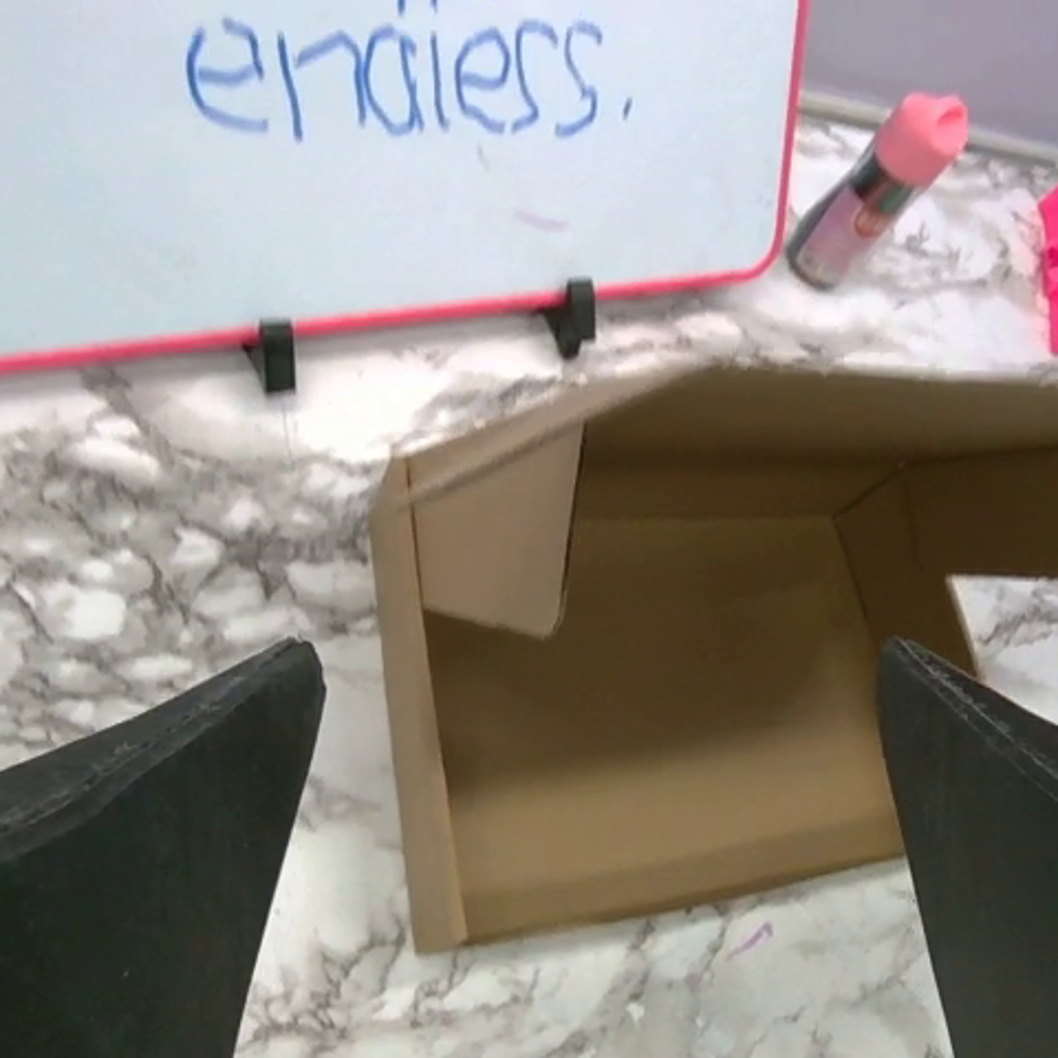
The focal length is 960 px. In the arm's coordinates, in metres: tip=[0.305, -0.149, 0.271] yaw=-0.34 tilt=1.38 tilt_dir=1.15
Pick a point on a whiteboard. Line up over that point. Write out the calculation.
Whiteboard: at (135, 175)
Going straight down, the gripper lands at: (344, 889)
Offset right in the image: about -0.122 m
Offset up in the image: about 0.238 m
Image right, in the arm's axes = (cos(yaw), sin(yaw)) = (cos(-0.34), sin(-0.34)) = (0.943, -0.333)
Image up, in the arm's axes = (-sin(yaw), cos(yaw)) = (0.333, 0.943)
Move = offset right * image right + offset up * image up = -0.122 * (0.943, -0.333) + 0.238 * (0.333, 0.943) = (-0.036, 0.265) m
Target = tip + move = (0.305, -0.149) + (-0.036, 0.265) = (0.269, 0.116) m
Length of the move = sqrt((-0.036)^2 + 0.265^2) = 0.267 m
Lined up to begin with (within 0.02 m)? 0.267 >= 0.02, so no
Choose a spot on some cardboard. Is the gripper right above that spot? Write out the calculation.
Cardboard: at (662, 552)
Going straight down, the gripper lands at: (344, 889)
Offset right in the image: about 0.130 m
Offset up in the image: about 0.166 m
Image right, in the arm's axes = (cos(yaw), sin(yaw)) = (cos(-0.34), sin(-0.34)) = (0.943, -0.333)
Image up, in the arm's axes = (-sin(yaw), cos(yaw)) = (0.333, 0.943)
Move = offset right * image right + offset up * image up = 0.130 * (0.943, -0.333) + 0.166 * (0.333, 0.943) = (0.178, 0.113) m
Target = tip + move = (0.305, -0.149) + (0.178, 0.113) = (0.483, -0.036) m
Length of the move = sqrt(0.178^2 + 0.113^2) = 0.211 m
Lined up (within 0.02 m)? 0.211 >= 0.02, so no
